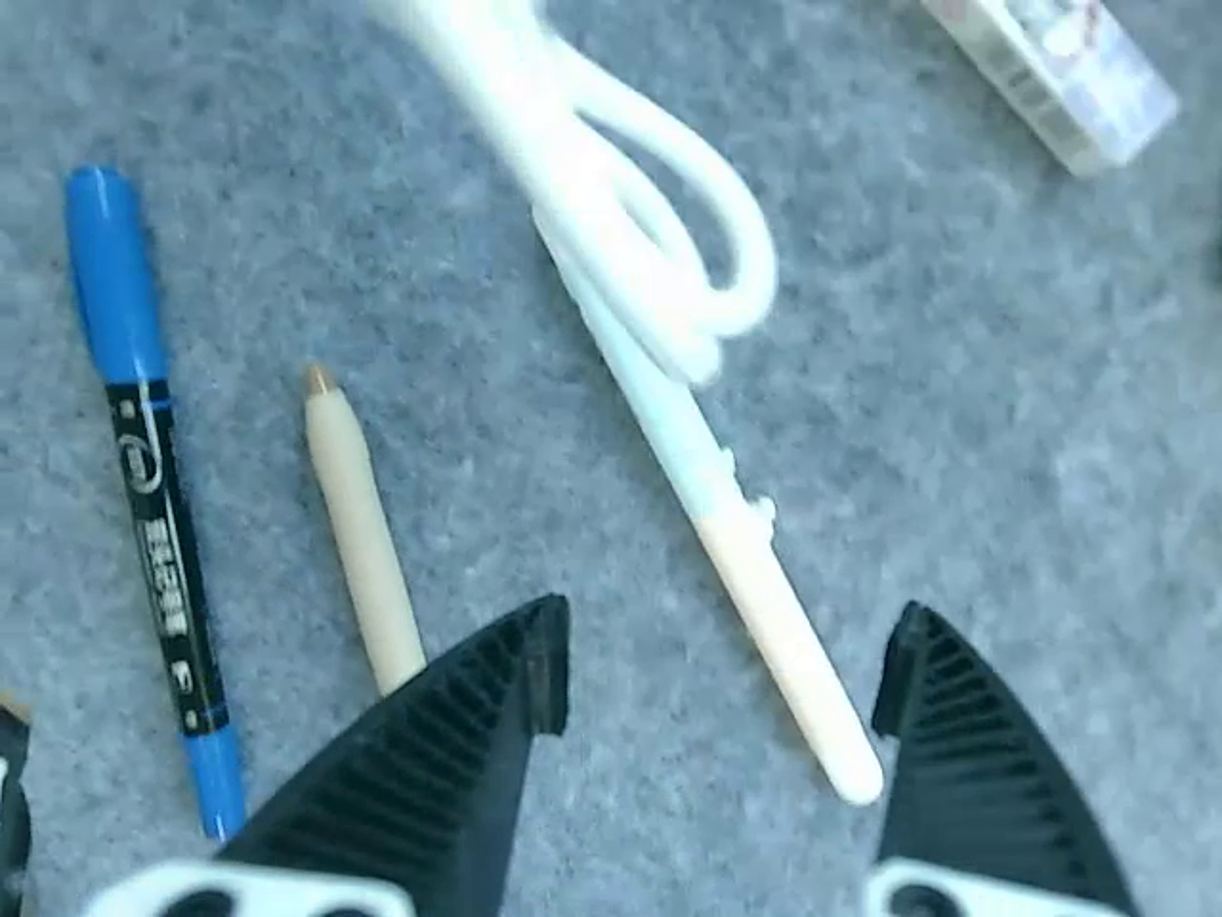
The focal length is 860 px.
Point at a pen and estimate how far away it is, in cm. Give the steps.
Position in the image: (333, 428)
Endpoints: (334, 534), (386, 519)
Apparent size = √((386 - 334)² + (534 - 519)²) = 54 px
Actual size ≈ 1.1 cm
Distance from the camera = focal length · actual size / apparent size = 860 · 1.1 / 54 = 17.5 cm
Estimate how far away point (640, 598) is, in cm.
18.6
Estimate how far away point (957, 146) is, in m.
0.170
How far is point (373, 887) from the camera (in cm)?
7.3
